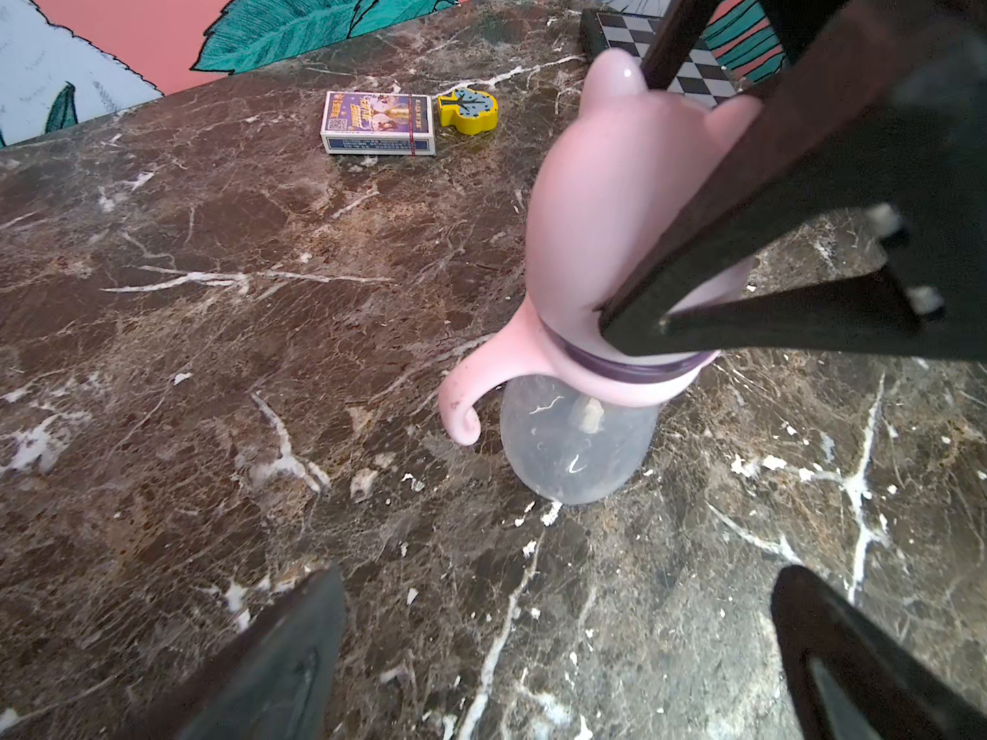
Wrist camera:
Query: Estimate the left/right move needed to align the gripper with the bottle at 630,161. No need to be exact. Reply in plain English.
Result: It comes to 2 cm to the right.
Query: As seen by the hand camera, should the hand move up or down to line up on the bottle at 630,161? Reply in plain English.
Result: Camera frame says up.
Query: What forward advance puts the fingertips level with the bottle at 630,161? No need to be exact. Reply in plain English.
Result: Close to 5 cm.
